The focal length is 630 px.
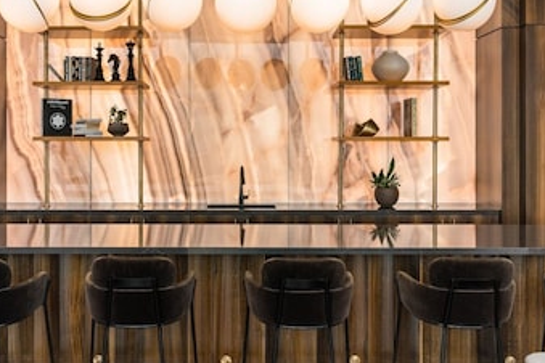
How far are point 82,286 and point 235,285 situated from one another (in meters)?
0.79

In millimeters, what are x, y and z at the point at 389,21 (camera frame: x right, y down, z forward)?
(576, -788, 3065)

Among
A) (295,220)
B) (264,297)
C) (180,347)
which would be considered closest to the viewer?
(264,297)

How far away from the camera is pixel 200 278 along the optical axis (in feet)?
10.7

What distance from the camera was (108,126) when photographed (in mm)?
5023

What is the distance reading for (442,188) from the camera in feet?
17.7

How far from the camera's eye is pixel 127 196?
5305 millimetres

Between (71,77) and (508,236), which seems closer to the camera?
(508,236)

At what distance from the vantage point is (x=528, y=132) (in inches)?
183

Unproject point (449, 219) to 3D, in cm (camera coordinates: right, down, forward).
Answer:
(130, 27, 469)

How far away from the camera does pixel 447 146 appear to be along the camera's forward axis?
5.36 meters

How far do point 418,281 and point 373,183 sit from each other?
208 cm

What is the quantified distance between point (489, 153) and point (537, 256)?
6.05ft

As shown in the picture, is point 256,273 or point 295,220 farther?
point 295,220

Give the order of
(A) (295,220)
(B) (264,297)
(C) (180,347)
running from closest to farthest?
(B) (264,297) → (C) (180,347) → (A) (295,220)

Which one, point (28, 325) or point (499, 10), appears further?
point (499, 10)

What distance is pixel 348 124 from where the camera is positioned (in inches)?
211

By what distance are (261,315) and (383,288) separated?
2.65 ft

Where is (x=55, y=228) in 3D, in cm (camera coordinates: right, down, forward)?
(-120, 26, 342)

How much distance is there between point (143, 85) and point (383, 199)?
6.71ft

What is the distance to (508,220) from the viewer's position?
4726mm

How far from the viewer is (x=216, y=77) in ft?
17.3

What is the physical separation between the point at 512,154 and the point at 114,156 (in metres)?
3.16
